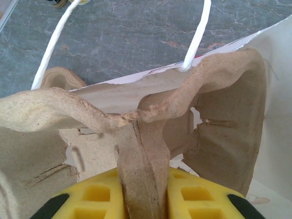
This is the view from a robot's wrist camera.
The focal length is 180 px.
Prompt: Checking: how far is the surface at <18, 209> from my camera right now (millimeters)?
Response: 109 mm.

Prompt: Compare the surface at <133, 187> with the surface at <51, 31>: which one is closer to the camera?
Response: The surface at <133, 187>.

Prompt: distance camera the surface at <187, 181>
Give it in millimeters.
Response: 73 mm.

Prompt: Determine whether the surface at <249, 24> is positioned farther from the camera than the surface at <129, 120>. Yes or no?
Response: Yes.

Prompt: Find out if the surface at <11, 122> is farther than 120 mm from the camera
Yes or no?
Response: No.

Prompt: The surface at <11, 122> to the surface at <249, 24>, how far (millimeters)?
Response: 404 mm.

